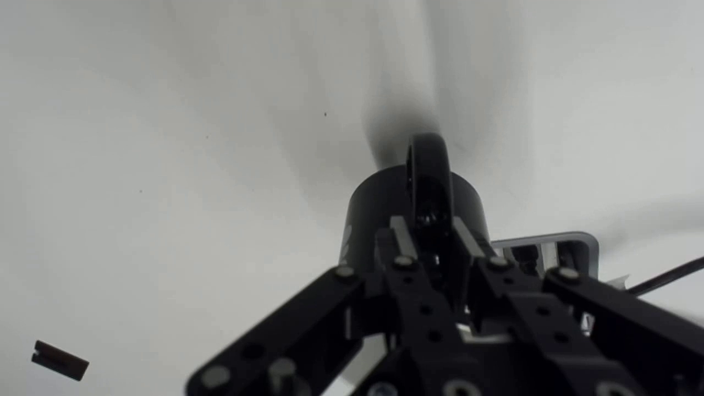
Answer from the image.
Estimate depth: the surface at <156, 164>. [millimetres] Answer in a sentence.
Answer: The surface at <156, 164> has a depth from the camera of 339 mm.
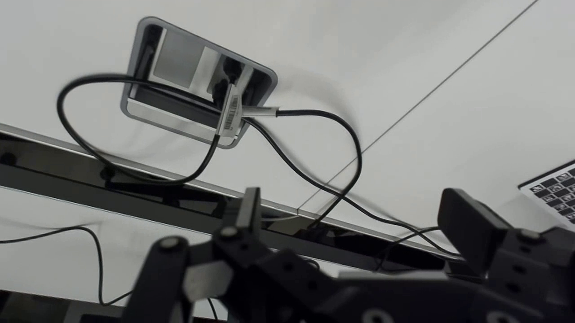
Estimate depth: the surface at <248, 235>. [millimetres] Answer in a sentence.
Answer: The surface at <248, 235> has a depth from the camera of 115 mm.
